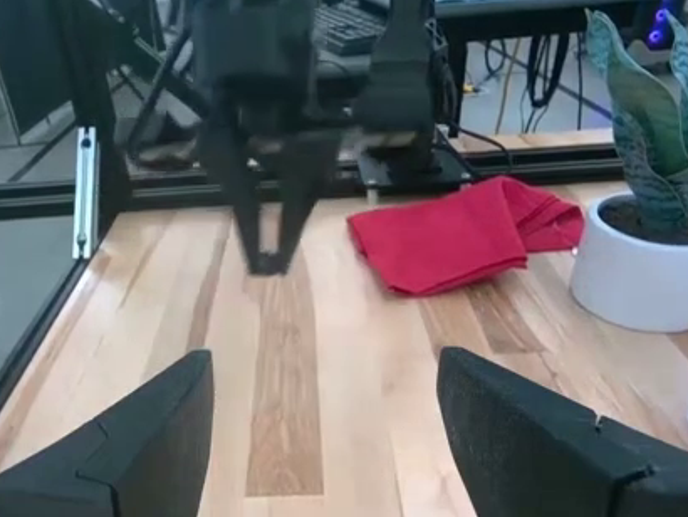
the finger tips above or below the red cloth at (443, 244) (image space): below
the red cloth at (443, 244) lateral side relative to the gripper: right
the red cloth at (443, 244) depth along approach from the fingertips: 38.9 centimeters
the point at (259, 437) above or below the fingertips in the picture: below
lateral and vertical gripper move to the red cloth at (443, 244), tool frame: 14.5 centimeters to the right / 9.6 centimeters down
